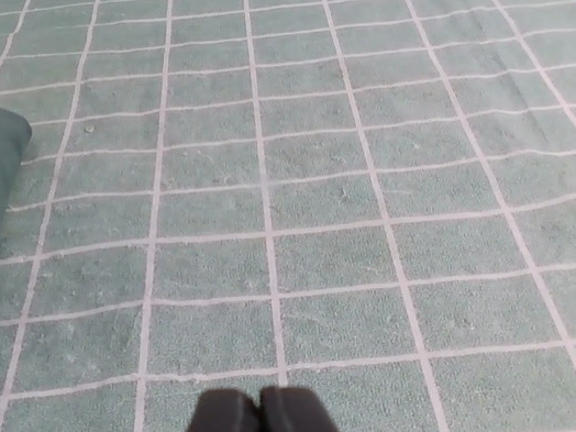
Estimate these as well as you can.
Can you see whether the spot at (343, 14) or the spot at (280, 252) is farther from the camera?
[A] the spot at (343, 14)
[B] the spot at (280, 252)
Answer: A
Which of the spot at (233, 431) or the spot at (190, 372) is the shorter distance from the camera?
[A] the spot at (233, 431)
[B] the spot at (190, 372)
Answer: A
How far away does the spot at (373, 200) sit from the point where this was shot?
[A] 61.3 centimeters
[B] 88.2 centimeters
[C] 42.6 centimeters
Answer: C
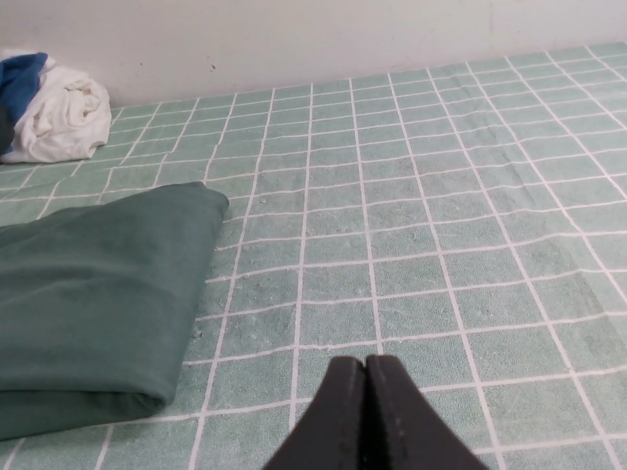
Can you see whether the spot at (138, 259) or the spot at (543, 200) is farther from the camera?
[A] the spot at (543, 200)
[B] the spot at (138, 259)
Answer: A
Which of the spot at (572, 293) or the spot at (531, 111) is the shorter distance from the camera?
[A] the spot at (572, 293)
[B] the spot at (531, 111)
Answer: A
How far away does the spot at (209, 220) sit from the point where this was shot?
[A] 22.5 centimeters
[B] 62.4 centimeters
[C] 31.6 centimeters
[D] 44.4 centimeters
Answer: D
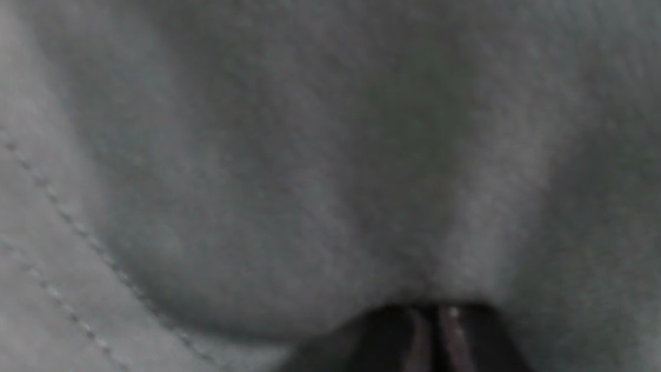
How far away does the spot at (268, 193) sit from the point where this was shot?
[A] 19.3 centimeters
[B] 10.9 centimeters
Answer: B
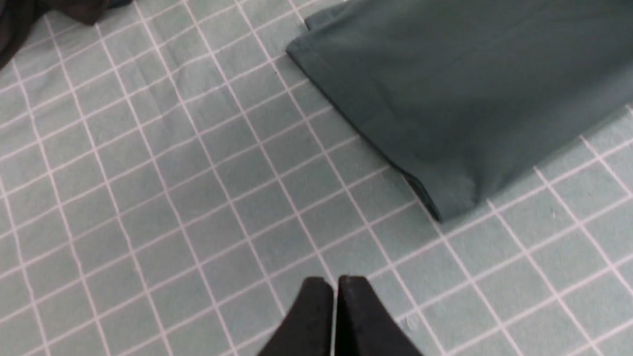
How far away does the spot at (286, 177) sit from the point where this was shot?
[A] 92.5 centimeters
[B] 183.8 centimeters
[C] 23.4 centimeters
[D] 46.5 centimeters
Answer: D
